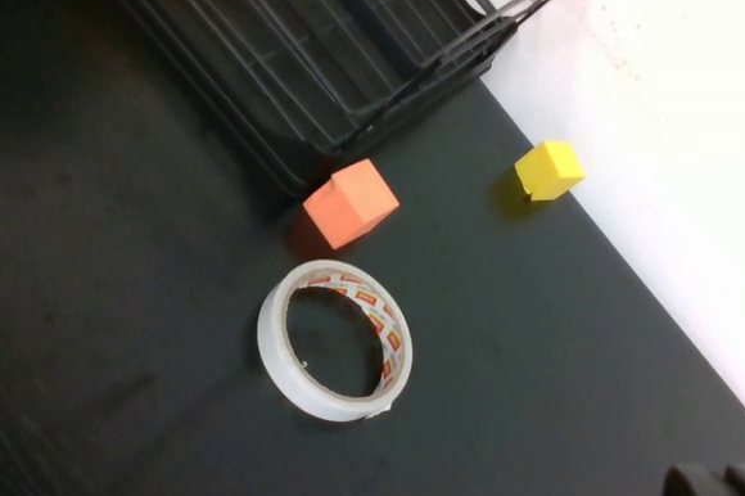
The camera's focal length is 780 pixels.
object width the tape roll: 96 mm
